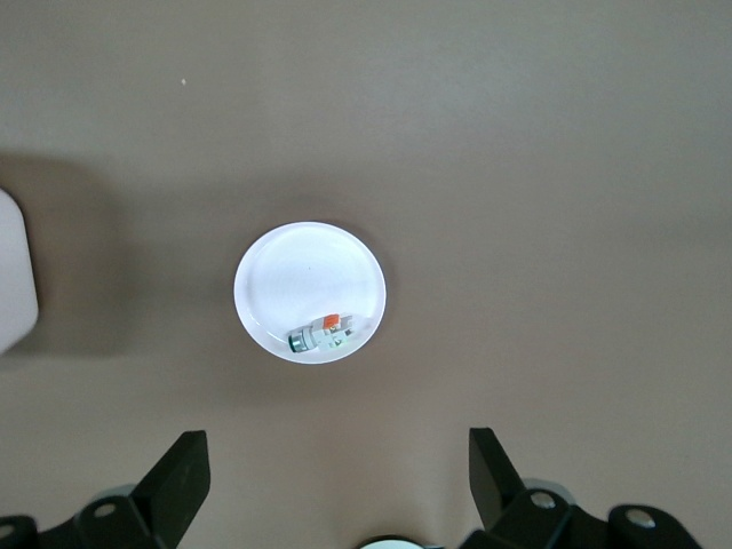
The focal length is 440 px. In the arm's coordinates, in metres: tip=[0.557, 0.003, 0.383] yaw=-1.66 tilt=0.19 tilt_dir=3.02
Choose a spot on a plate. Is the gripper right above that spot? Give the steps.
Plate: pixel (309, 271)
Going straight down, the gripper lands at: (357, 229)
Gap right in the picture ≈ -0.061 m
Gap up in the picture ≈ -0.052 m
Picture right, in the arm's axes = (cos(yaw), sin(yaw)) = (cos(-1.66), sin(-1.66)) = (-0.089, -0.996)
Picture up, in the arm's axes = (-sin(yaw), cos(yaw)) = (0.996, -0.089)
Move = gap right * picture right + gap up * picture up = -0.061 * (-0.089, -0.996) + (-0.052) * (0.996, -0.089) = (-0.046, 0.065) m
New position = tip + move = (0.557, 0.003) + (-0.046, 0.065) = (0.511, 0.068) m
Distance to move = sqrt((-0.046)^2 + 0.065^2) = 0.080 m
Lined up (within 0.02 m)? 0.080 >= 0.02, so no
